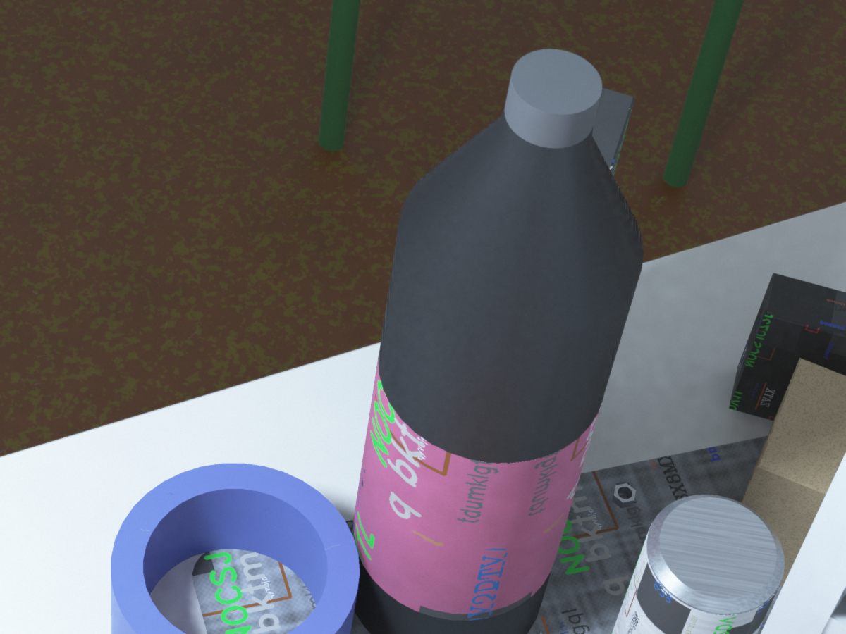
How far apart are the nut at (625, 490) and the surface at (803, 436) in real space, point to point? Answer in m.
0.098

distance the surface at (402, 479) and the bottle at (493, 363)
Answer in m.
0.096

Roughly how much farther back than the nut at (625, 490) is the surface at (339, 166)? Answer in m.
1.274

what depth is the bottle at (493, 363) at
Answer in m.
0.722

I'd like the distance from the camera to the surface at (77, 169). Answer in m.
2.185

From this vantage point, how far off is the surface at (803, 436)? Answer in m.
0.892

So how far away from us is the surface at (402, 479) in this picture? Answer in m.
0.800

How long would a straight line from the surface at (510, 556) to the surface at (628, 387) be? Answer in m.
0.193

